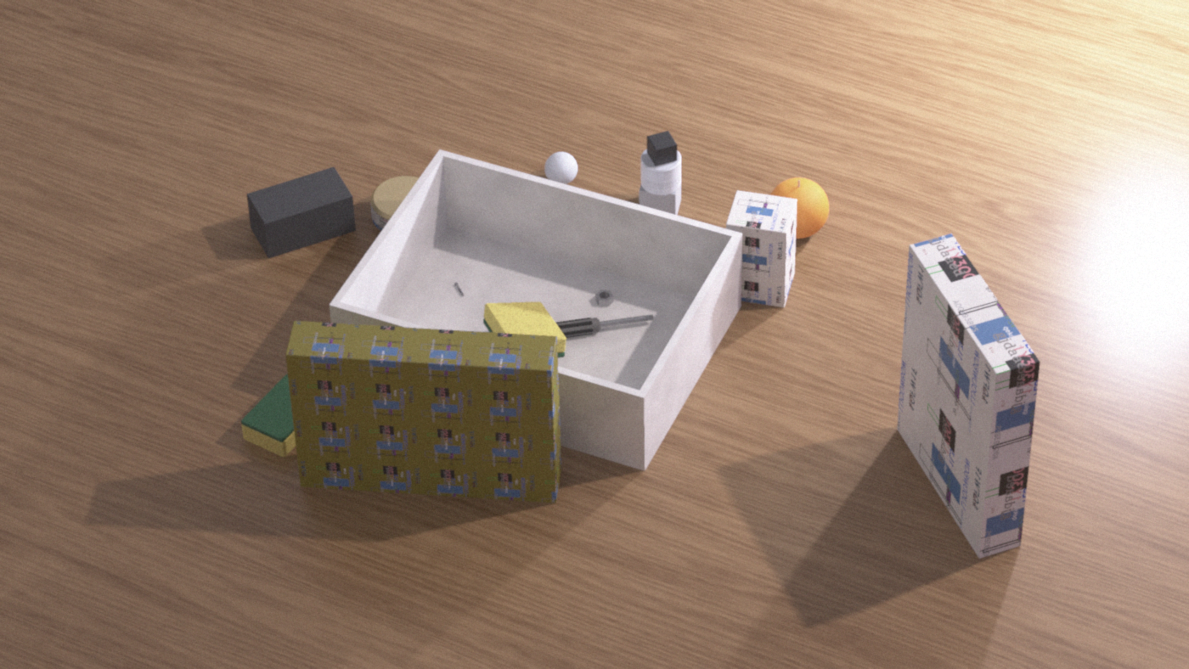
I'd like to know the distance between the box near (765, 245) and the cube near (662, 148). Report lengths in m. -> 0.20
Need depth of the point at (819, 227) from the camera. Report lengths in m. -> 4.13
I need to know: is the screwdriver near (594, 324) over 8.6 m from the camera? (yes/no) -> No
